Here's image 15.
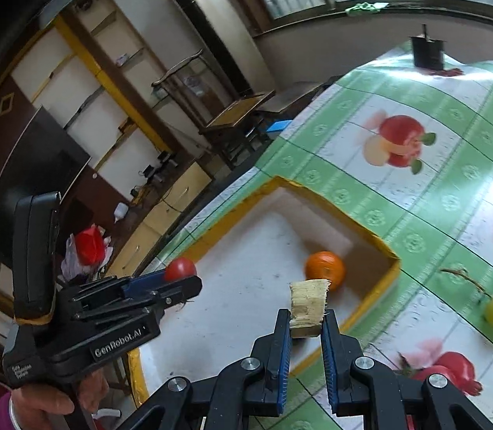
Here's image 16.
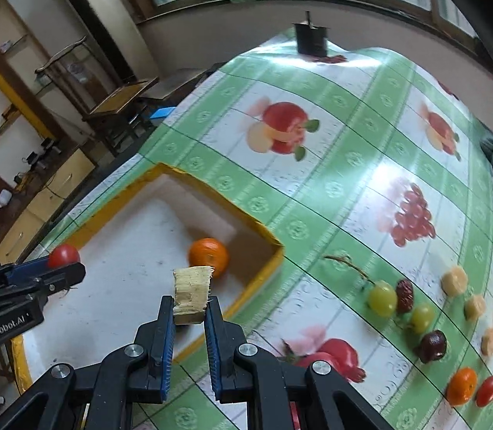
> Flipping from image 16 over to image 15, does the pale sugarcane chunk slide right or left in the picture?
right
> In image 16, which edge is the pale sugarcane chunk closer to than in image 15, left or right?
left
